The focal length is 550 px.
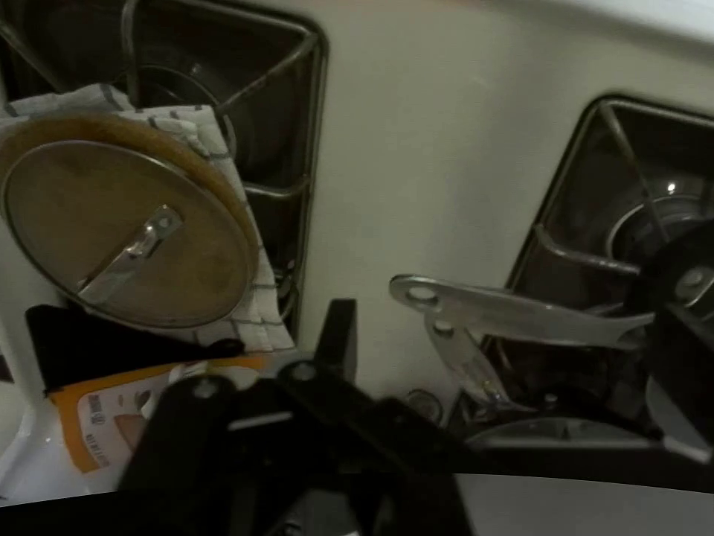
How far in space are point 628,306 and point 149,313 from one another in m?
0.350

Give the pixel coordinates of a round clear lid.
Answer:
[71,202]

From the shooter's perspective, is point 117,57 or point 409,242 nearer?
point 117,57

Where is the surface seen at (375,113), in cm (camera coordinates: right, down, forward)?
(1.3, -10.3, 36.3)

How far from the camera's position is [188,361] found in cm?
46.9

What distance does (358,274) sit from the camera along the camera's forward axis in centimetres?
45.2

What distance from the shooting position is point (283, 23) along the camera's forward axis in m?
0.335

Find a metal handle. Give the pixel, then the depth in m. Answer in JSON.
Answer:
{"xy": [125, 256], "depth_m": 0.363}

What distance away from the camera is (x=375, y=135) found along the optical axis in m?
0.372

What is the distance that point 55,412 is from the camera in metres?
0.497

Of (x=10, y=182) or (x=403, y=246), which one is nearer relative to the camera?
(x=10, y=182)

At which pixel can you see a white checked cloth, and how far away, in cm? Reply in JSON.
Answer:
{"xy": [267, 317], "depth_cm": 43.3}

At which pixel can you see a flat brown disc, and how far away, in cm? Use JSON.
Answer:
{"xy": [125, 133], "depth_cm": 33.4}

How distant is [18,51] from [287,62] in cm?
16.9

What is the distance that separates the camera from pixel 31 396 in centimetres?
59.0

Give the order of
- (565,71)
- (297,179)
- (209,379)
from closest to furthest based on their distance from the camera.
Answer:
(209,379) → (565,71) → (297,179)

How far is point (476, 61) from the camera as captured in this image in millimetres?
331

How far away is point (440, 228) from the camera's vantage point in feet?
1.351

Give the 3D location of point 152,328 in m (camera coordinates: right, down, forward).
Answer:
(-0.159, 0.048, 0.441)

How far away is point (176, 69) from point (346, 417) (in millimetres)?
333

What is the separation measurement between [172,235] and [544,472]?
1.073ft
